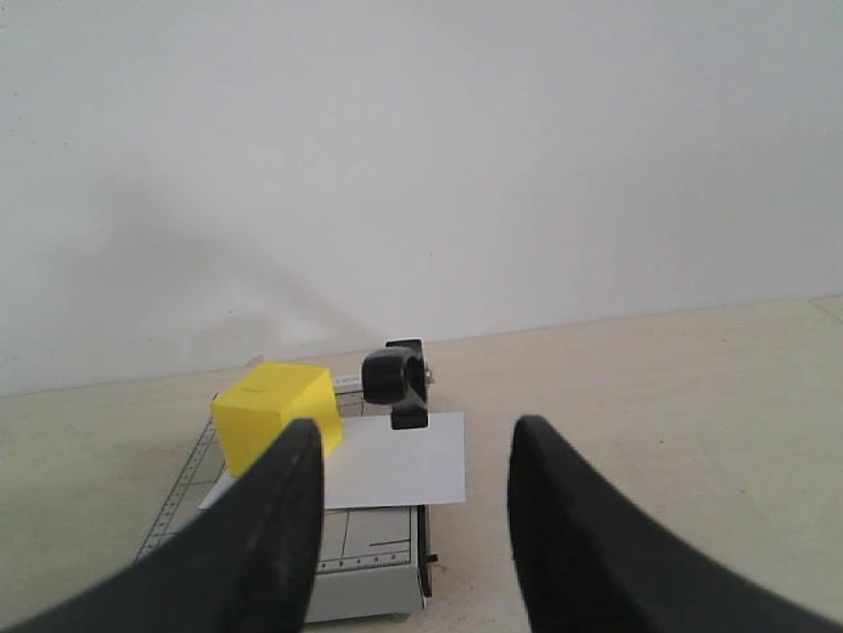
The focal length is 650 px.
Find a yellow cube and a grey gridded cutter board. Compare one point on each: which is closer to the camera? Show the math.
Yellow cube: at (282, 392), depth ≈ 45.0 cm
Grey gridded cutter board: at (366, 572), depth ≈ 36.9 cm
Comparison: 36.9 < 45.0
Answer: grey gridded cutter board
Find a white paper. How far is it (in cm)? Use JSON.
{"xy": [382, 467], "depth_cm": 45.6}
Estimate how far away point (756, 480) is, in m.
0.447
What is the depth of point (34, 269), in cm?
67.7
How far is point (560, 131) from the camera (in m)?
0.617
